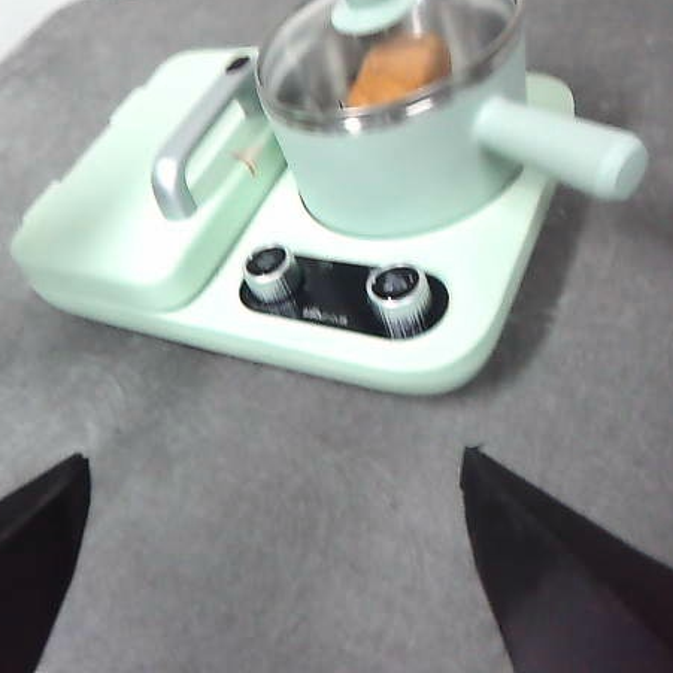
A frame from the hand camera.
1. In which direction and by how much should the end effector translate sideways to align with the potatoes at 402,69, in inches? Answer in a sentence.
For the fingers to line up with the potatoes at 402,69, the hand should shift 2.8 in right.
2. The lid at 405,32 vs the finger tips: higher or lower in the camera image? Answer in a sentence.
The lid at 405,32 is higher in the camera image.
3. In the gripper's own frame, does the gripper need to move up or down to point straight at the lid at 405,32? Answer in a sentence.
In the gripper's frame, pointing straight at the lid at 405,32 requires the gripper to move up.
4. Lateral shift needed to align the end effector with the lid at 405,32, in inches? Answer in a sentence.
Laterally, the lid at 405,32 lies away from the gripper tips by 3.0 in right.
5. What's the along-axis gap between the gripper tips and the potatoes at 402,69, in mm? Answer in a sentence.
The remaining forward travel before the fingers are even with the potatoes at 402,69 is 295 mm.
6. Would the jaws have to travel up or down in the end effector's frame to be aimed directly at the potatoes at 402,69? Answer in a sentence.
In the end effector's frame, pointing straight at the potatoes at 402,69 requires the gripper to move up.
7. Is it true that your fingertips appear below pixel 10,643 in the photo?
No.
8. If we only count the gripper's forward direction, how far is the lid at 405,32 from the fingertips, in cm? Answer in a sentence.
Moving straight along its axis, the tool tip reaches the level of the lid at 405,32 after 31.7 cm.
